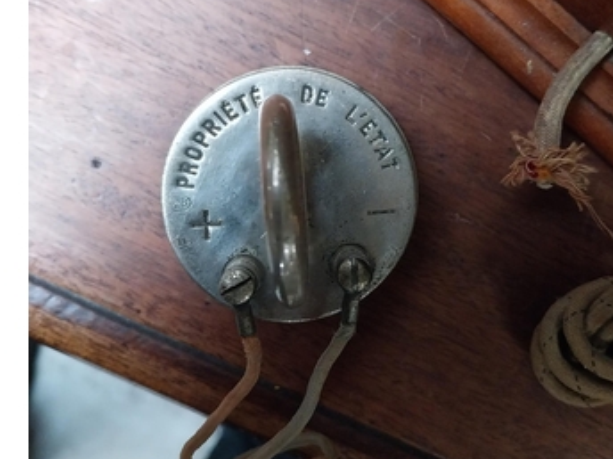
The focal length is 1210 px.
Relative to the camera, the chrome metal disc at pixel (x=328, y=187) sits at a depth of 30.2 centimetres.
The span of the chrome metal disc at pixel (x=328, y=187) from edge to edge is 6.3 centimetres.
